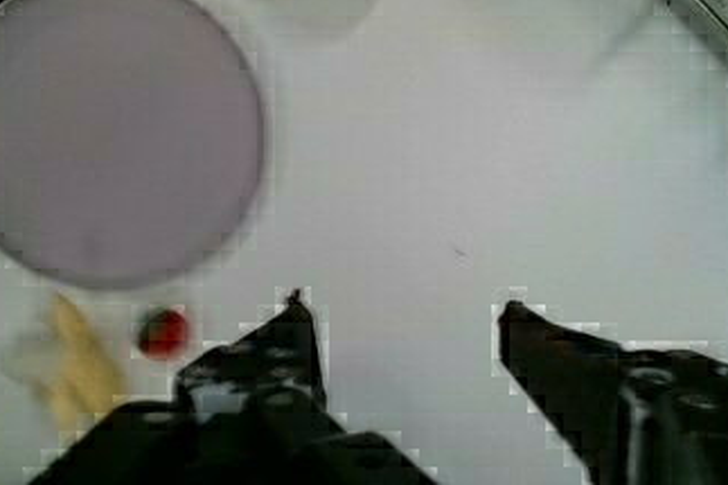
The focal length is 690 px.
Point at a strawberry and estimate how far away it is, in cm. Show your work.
Pixel: (163, 330)
Edges: (138, 334), (188, 334)
Span in the image = 188 - 138 = 50 px
Physical span: about 3.7 cm
Distance from the camera = focal length * physical span / span in the image = 690 * 3.7 / 50 = 51.1 cm
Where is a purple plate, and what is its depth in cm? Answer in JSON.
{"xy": [102, 131], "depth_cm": 46.8}
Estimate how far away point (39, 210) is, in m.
0.465
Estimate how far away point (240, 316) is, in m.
0.527
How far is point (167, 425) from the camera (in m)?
0.101
